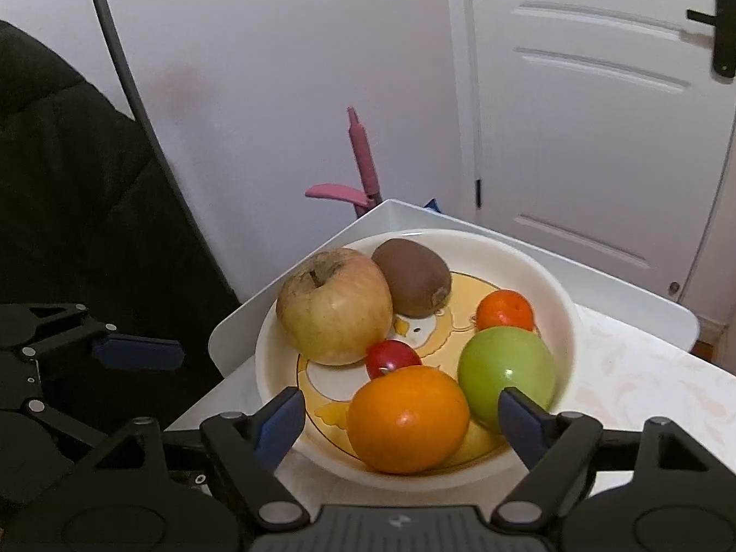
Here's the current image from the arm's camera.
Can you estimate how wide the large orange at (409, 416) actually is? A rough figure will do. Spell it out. Two inches.
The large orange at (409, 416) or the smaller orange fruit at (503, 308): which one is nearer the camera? The large orange.
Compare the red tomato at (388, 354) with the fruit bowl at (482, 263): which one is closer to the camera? The red tomato.
